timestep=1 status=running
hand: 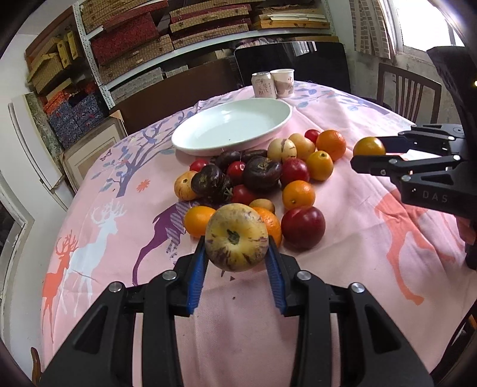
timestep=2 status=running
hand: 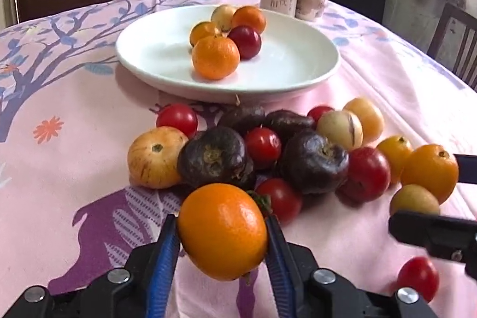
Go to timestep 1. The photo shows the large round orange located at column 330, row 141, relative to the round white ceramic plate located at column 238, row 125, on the right.
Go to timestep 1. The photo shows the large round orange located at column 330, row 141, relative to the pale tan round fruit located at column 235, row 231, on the right.
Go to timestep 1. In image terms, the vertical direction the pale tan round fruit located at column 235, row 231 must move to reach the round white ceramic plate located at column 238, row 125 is up.
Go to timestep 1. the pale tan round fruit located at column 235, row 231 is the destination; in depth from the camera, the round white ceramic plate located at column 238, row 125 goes closer
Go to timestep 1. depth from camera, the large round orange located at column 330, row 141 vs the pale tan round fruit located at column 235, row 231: farther
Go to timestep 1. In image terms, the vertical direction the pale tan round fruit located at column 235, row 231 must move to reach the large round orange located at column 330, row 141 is up.
